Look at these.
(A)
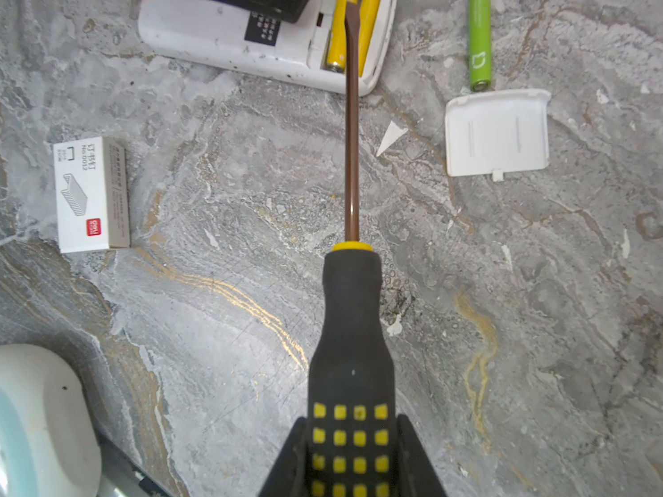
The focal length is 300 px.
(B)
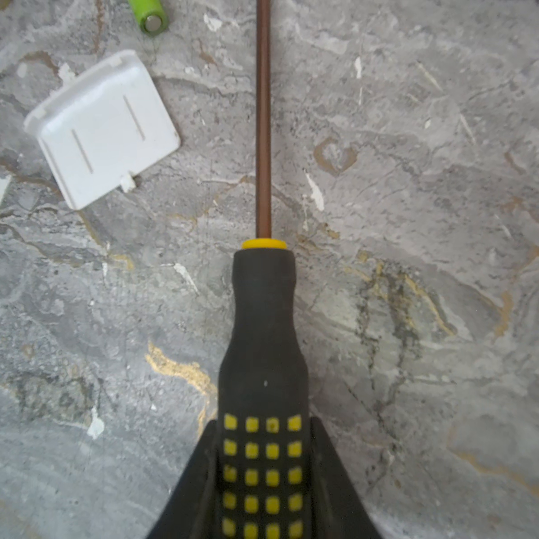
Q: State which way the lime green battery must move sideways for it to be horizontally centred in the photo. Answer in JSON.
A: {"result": "right"}
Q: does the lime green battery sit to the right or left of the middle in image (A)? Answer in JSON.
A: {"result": "right"}
